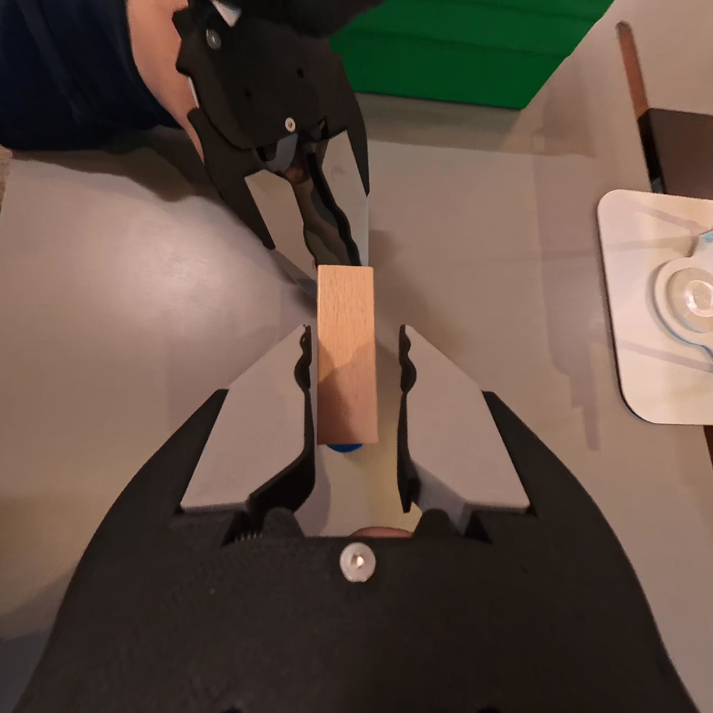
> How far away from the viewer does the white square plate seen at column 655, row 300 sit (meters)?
Looks like 0.274 metres.
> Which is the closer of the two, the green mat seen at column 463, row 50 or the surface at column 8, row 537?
It's the surface at column 8, row 537.
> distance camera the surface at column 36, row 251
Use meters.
About 0.226 metres from the camera.
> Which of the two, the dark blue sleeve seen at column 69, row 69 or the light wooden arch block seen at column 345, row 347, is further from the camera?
The dark blue sleeve is further away.
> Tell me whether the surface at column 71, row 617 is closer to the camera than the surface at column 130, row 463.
yes
